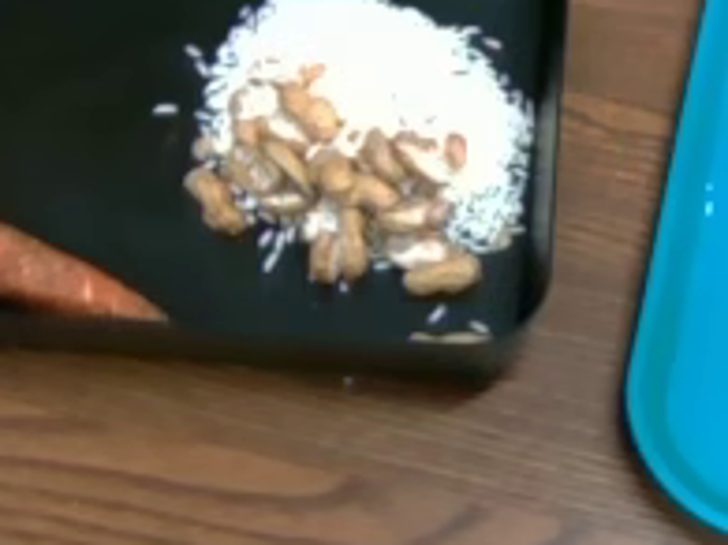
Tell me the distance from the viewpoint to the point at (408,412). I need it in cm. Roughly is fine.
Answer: 40cm.
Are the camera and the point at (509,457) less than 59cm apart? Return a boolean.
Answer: True
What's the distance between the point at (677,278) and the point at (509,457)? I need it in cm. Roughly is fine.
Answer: 8cm.
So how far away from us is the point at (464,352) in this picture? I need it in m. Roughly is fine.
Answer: 0.37m.
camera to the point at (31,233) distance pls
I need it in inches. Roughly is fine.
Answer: 17in.
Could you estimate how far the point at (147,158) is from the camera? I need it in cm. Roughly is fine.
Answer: 45cm.
